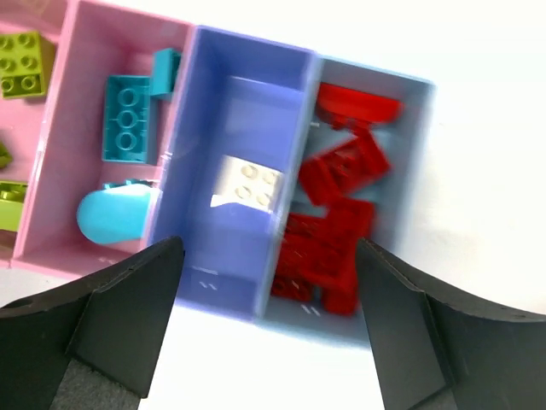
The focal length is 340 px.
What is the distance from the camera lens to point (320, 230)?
0.241 m

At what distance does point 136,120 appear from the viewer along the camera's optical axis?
243 millimetres

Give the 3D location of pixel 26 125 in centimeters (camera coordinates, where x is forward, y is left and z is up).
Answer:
(26.3, 20.2, 6.2)

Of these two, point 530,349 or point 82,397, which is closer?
point 530,349

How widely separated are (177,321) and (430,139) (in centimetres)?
25.3

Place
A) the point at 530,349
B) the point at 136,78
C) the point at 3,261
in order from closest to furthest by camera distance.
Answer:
the point at 530,349
the point at 3,261
the point at 136,78

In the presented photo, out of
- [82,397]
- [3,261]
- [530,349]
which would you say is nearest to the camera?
[530,349]

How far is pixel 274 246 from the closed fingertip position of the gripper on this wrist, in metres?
0.052

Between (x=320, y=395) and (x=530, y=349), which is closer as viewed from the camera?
(x=530, y=349)

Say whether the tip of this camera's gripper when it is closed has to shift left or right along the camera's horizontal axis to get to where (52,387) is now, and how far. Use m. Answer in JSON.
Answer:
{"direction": "left", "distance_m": 0.041}

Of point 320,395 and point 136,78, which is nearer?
point 136,78

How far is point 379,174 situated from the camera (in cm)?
22.8

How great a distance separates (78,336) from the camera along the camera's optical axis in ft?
0.245

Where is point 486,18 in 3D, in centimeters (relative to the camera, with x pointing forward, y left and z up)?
(27.4, -17.0, 15.2)

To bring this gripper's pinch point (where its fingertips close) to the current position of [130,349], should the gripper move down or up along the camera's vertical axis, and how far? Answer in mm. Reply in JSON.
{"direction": "down", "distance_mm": 25}

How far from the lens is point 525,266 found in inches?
10.76

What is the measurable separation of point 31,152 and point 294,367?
27.2cm

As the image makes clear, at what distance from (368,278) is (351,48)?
0.700 feet

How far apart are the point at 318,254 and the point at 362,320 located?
5.6 cm

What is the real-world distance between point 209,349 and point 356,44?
275mm

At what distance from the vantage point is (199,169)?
0.266 metres

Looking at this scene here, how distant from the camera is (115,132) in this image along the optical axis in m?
0.249

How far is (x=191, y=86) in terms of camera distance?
206 mm

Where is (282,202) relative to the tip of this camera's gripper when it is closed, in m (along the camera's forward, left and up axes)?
(0.051, -0.007, 0.019)

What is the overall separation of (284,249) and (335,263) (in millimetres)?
42

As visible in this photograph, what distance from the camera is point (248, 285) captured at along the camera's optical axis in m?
0.257

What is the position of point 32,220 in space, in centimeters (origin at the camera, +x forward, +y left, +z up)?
(20.1, 15.1, -1.1)
